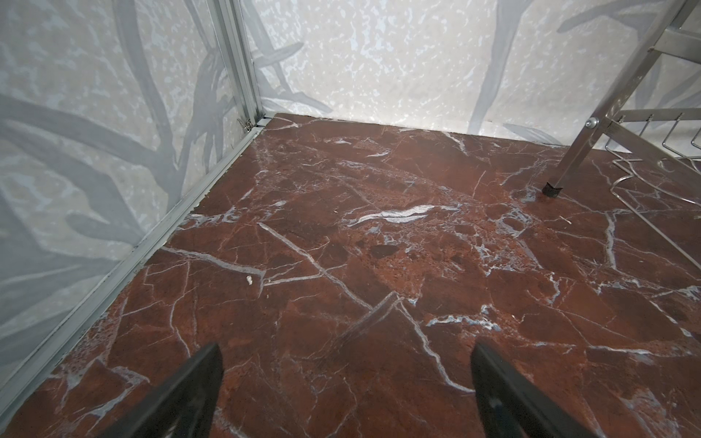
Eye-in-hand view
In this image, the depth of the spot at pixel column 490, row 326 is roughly 19 cm.
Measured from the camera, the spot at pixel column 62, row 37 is 21 cm away.
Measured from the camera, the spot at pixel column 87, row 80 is 23 cm away.
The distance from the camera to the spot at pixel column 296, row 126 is 39 cm.
